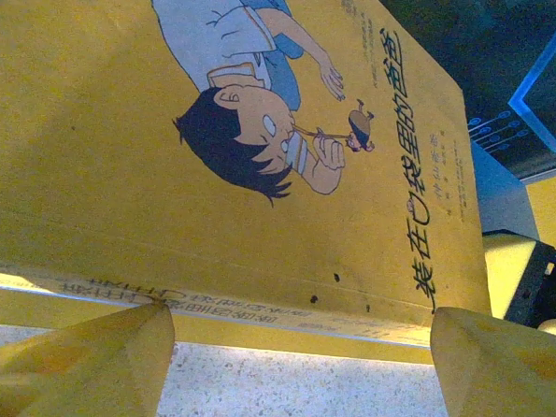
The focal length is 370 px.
For the tool tip to get to the yellow books seen at column 92, row 155, move it 2 inches to the left, 2 inches up and 0 inches forward.
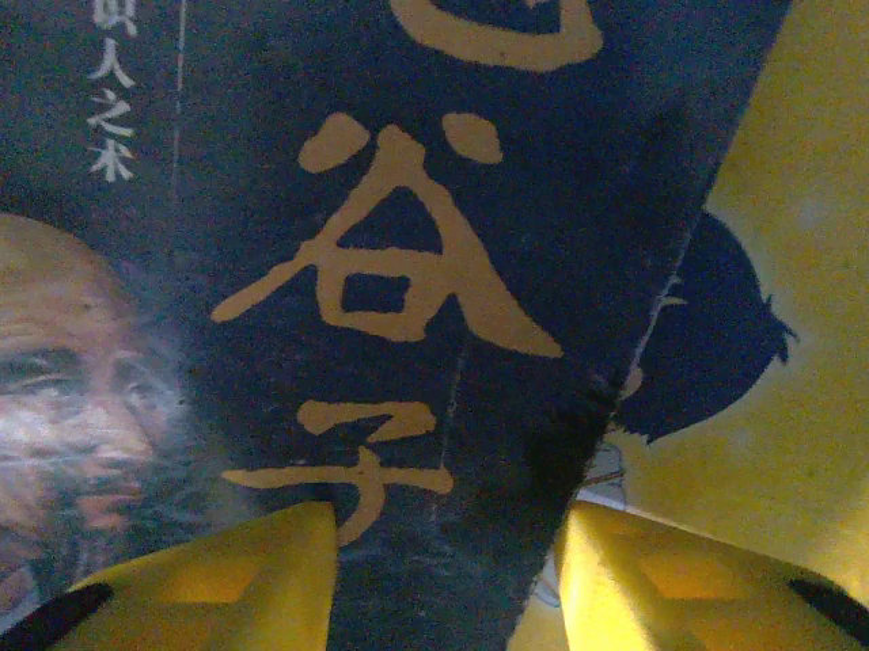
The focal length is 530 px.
For the tool tip to get to the yellow book seen at column 788, row 271, move it 2 inches to the right, 2 inches up and 0 inches forward.
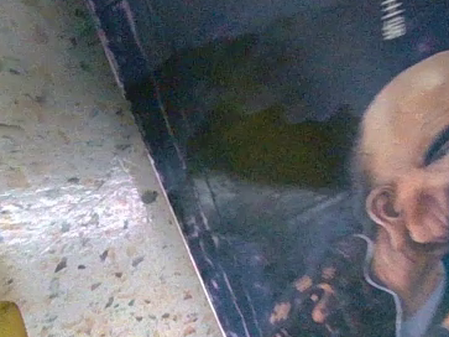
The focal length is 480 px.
For the tool tip to get to the dark book seen at column 351, row 43, move it 1 inch to the right, 2 inches up and 1 inch forward.
